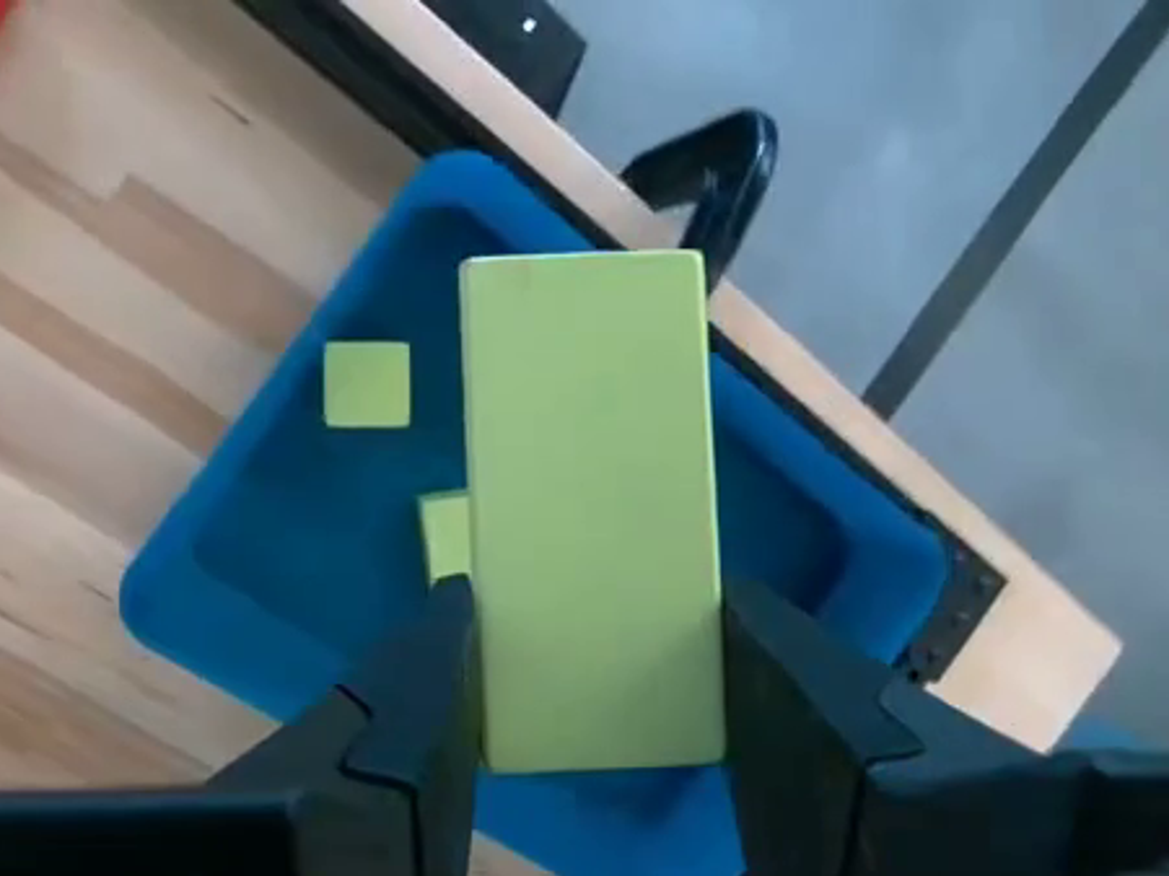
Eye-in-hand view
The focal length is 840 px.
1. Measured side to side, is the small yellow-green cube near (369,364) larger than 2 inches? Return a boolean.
false
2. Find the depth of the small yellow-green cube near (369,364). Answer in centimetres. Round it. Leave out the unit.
29
